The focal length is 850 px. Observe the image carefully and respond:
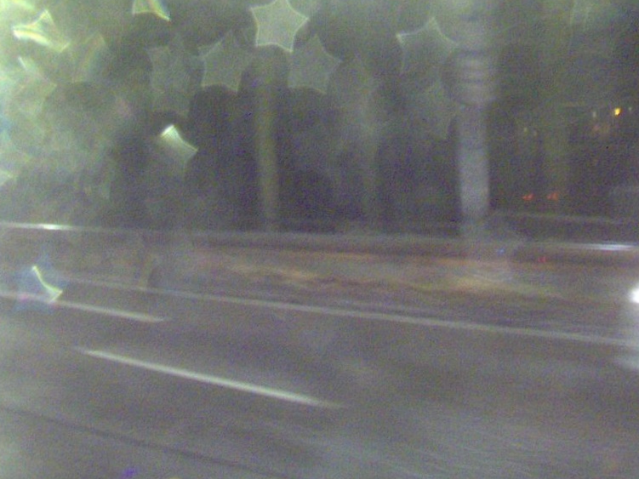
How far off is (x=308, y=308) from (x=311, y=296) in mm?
340

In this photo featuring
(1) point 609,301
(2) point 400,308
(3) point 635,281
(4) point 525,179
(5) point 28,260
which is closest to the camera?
(1) point 609,301

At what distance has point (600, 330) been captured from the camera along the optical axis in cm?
849

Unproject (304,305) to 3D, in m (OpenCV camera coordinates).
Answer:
(-0.20, 0.78, 10.52)

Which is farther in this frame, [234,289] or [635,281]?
[234,289]

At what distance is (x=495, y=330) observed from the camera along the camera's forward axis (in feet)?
29.4

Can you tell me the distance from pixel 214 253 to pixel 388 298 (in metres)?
3.53

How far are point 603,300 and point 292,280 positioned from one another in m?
3.96

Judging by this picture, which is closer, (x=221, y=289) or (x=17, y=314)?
(x=17, y=314)

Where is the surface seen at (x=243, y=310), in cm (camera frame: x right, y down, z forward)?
(-108, 98, 1210)

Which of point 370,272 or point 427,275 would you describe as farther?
point 370,272

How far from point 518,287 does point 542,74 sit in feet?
29.8

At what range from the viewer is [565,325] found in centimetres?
869

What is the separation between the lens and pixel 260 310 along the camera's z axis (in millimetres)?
11696

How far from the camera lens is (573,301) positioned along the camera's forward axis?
9096mm

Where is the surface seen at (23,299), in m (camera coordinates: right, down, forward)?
(-4.00, 0.80, 11.19)

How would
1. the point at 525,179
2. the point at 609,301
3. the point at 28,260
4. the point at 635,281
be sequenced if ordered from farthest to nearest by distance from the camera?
the point at 525,179 → the point at 28,260 → the point at 635,281 → the point at 609,301

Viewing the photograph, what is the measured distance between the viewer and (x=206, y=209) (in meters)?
20.0

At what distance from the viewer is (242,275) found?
39.0ft

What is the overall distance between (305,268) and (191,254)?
84.0 inches

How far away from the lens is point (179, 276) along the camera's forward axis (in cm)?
1260

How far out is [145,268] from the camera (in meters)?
13.4

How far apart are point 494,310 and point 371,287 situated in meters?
1.76
